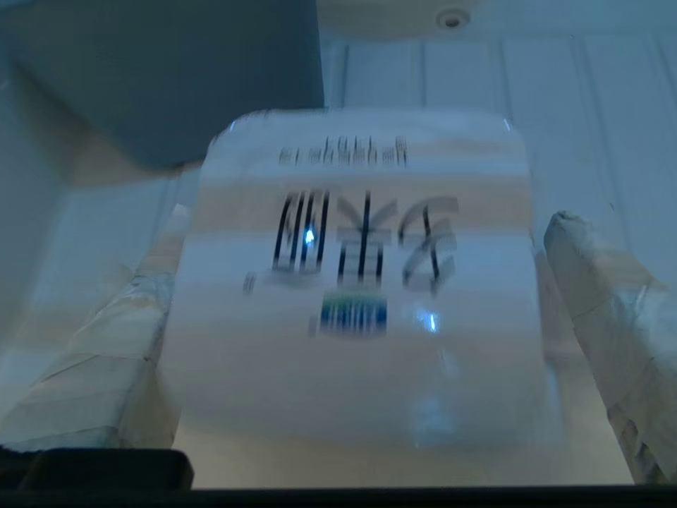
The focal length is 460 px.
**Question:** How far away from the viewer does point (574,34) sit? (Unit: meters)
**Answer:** Estimated at 0.184m.

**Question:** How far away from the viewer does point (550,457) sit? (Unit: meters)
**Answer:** Estimated at 0.125m.

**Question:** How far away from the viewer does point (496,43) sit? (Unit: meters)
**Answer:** Estimated at 0.188m.

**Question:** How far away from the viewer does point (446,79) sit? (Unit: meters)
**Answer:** Estimated at 0.184m.

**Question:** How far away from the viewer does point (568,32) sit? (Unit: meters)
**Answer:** Estimated at 0.185m.

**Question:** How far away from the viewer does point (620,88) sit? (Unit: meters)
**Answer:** Estimated at 0.171m.

